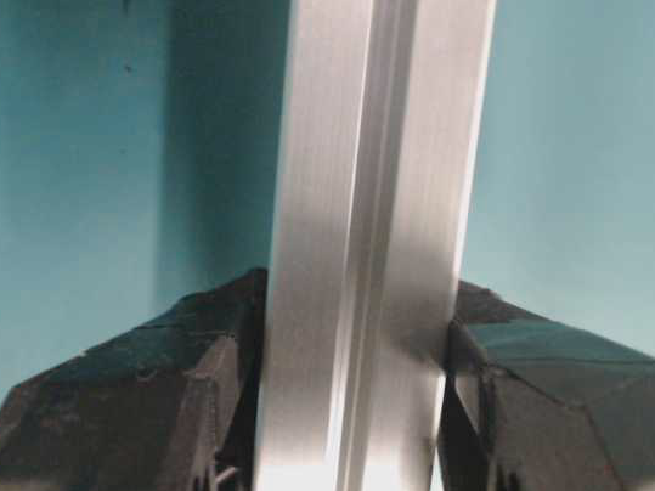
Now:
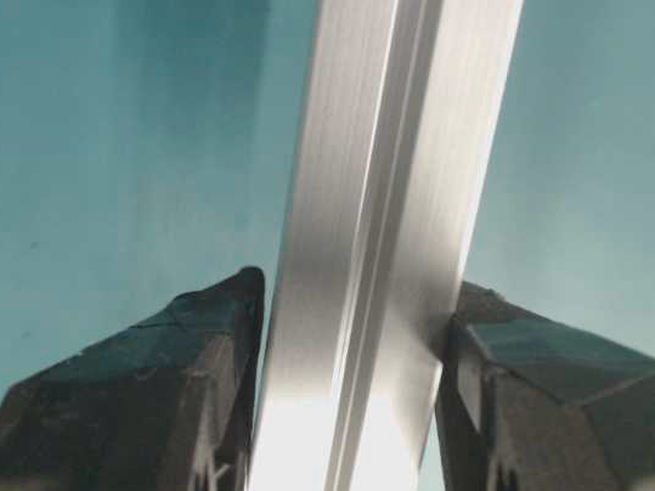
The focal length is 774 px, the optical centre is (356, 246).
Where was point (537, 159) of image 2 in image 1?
[517, 254]
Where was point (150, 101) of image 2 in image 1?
out of view
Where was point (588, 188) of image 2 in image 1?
[591, 288]
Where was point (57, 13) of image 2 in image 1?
out of view
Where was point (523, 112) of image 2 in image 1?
[491, 191]
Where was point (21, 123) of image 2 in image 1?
out of view
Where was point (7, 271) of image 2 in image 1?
out of view
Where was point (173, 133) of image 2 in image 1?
[2, 256]
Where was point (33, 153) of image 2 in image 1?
out of view
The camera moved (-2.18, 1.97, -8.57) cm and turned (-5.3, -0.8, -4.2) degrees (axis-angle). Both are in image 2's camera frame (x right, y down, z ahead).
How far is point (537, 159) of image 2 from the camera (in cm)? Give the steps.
In image 1: (517, 254)
Lens distortion: small
Without the rotation = (517, 254) rotated by (5.3, 0.8, 4.2) degrees = (530, 195)
Disparity in y = 195 − 159 = 36 px
Pixels from centre = 195 − 246 = -51 px
Depth = (focal length × move down − pixels from centre × move ahead) / disparity = (774 × 1.97 − (-51) × (-8.57)) / 36 = (1524.78 − 437.07) / 36 = 1087.71 / 36 = 30.2 cm
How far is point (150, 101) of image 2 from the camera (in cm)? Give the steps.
In image 1: out of view, so can't triangulate
Depth by eye ≈ 29.0 cm
